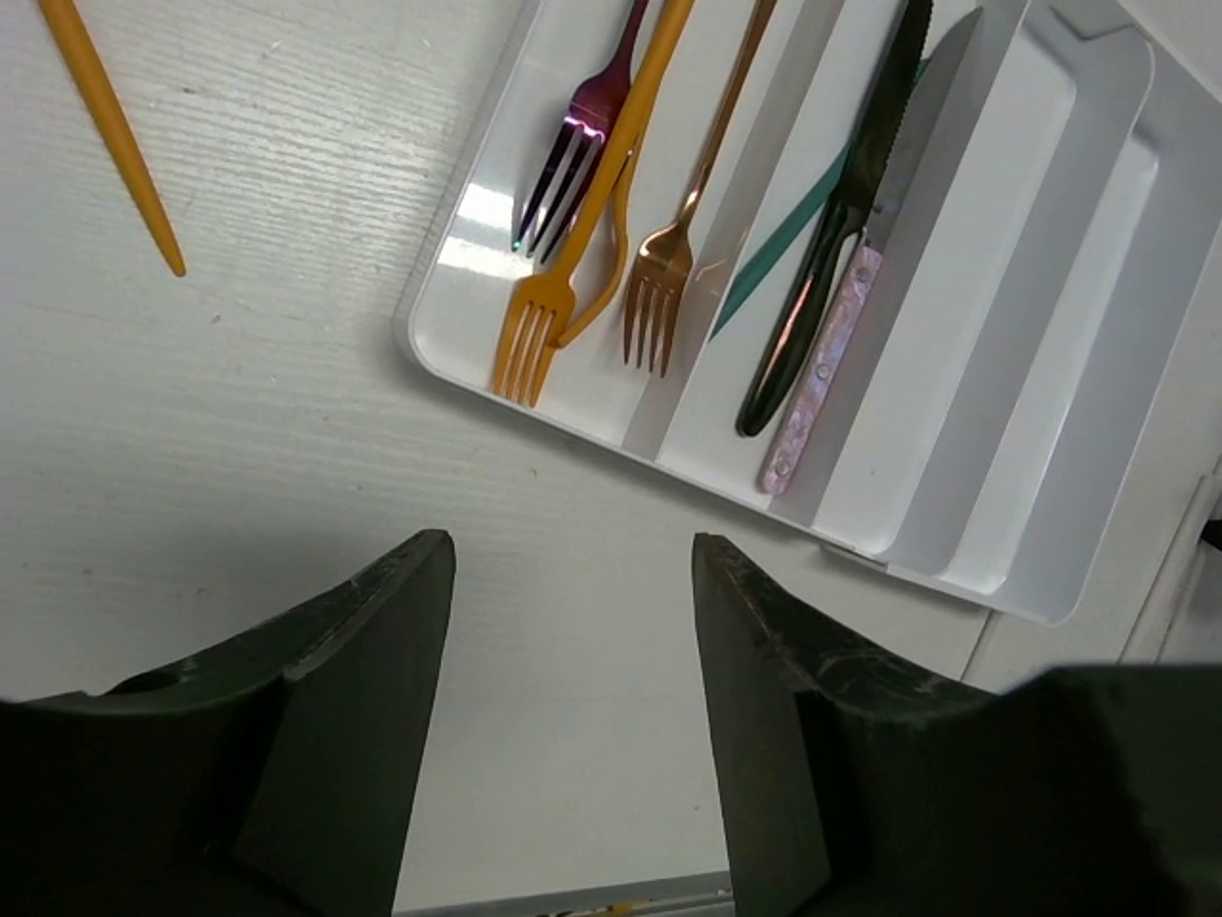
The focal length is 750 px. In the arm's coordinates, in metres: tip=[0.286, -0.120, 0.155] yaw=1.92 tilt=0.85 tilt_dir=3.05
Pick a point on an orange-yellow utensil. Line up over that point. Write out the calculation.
Orange-yellow utensil: pixel (149, 209)
Where the gripper would land: (418, 462)
Offset right in the picture ≈ -0.081 m
Offset up in the picture ≈ 0.084 m
Picture right, in the arm's axes = (cos(yaw), sin(yaw)) = (cos(1.92), sin(1.92)) = (-0.342, 0.940)
Picture up, in the arm's axes = (-sin(yaw), cos(yaw)) = (-0.940, -0.342)
Move = offset right * picture right + offset up * picture up = -0.081 * (-0.342, 0.940) + 0.084 * (-0.940, -0.342) = (-0.051, -0.105) m
New position = tip + move = (0.286, -0.120) + (-0.051, -0.105) = (0.235, -0.225) m
Distance to move = sqrt((-0.051)^2 + (-0.105)^2) = 0.117 m
Lined up to begin with (within 0.02 m)? 0.117 >= 0.02, so no
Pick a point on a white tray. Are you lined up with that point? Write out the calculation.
White tray: pixel (969, 467)
Where the gripper would land: (418, 462)
Offset right in the picture ≈ 0.250 m
Offset up in the picture ≈ -0.014 m
Picture right, in the arm's axes = (cos(yaw), sin(yaw)) = (cos(1.92), sin(1.92)) = (-0.342, 0.940)
Picture up, in the arm's axes = (-sin(yaw), cos(yaw)) = (-0.940, -0.342)
Move = offset right * picture right + offset up * picture up = 0.250 * (-0.342, 0.940) + (-0.014) * (-0.940, -0.342) = (-0.072, 0.240) m
New position = tip + move = (0.286, -0.120) + (-0.072, 0.240) = (0.214, 0.120) m
Distance to move = sqrt((-0.072)^2 + 0.240^2) = 0.251 m
Lined up (within 0.02 m)? 0.251 >= 0.02, so no
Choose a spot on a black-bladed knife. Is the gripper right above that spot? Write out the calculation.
Black-bladed knife: pixel (846, 211)
Where the gripper would land: (418, 462)
Offset right in the picture ≈ 0.180 m
Offset up in the picture ≈ 0.100 m
Picture right, in the arm's axes = (cos(yaw), sin(yaw)) = (cos(1.92), sin(1.92)) = (-0.342, 0.940)
Picture up, in the arm's axes = (-sin(yaw), cos(yaw)) = (-0.940, -0.342)
Move = offset right * picture right + offset up * picture up = 0.180 * (-0.342, 0.940) + 0.100 * (-0.940, -0.342) = (-0.156, 0.135) m
New position = tip + move = (0.286, -0.120) + (-0.156, 0.135) = (0.130, 0.015) m
Distance to move = sqrt((-0.156)^2 + 0.135^2) = 0.206 m
Lined up (within 0.02 m)? 0.206 >= 0.02, so no
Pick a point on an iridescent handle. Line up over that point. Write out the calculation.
Iridescent handle: pixel (808, 400)
Where the gripper would land: (418, 462)
Offset right in the picture ≈ 0.167 m
Offset up in the picture ≈ 0.019 m
Picture right, in the arm's axes = (cos(yaw), sin(yaw)) = (cos(1.92), sin(1.92)) = (-0.342, 0.940)
Picture up, in the arm's axes = (-sin(yaw), cos(yaw)) = (-0.940, -0.342)
Move = offset right * picture right + offset up * picture up = 0.167 * (-0.342, 0.940) + 0.019 * (-0.940, -0.342) = (-0.075, 0.150) m
New position = tip + move = (0.286, -0.120) + (-0.075, 0.150) = (0.211, 0.030) m
Distance to move = sqrt((-0.075)^2 + 0.150^2) = 0.168 m
Lined up to begin with (within 0.02 m)? 0.168 >= 0.02, so no
